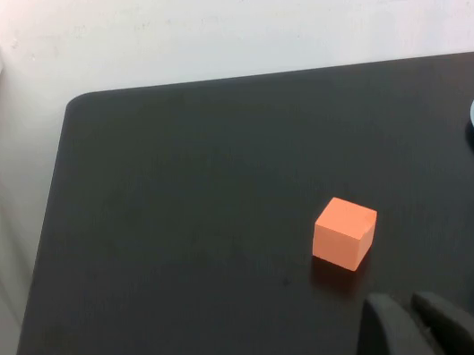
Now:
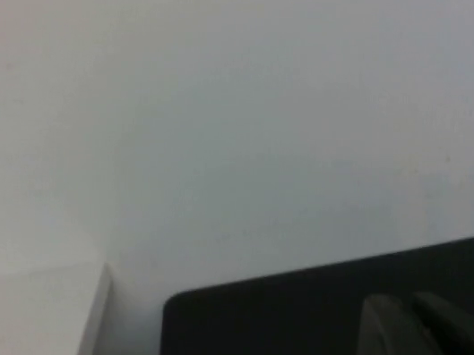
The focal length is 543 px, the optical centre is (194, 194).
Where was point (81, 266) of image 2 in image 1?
out of view
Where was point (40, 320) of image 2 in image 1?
out of view
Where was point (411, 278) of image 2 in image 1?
[348, 93]
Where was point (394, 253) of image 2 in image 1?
[333, 69]
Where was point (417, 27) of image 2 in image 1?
out of view
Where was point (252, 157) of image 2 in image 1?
out of view
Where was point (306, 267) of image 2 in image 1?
[235, 77]
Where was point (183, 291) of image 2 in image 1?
[92, 91]
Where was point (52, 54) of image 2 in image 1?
out of view
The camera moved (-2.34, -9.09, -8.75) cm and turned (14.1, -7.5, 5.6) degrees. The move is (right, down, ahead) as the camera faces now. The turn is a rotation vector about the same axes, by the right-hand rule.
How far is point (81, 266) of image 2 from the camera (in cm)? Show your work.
Match in image 1: out of view, so can't triangulate
Depth ≈ 77.4 cm
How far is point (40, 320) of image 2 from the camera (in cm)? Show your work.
Match in image 1: out of view, so can't triangulate
Depth ≈ 67.9 cm
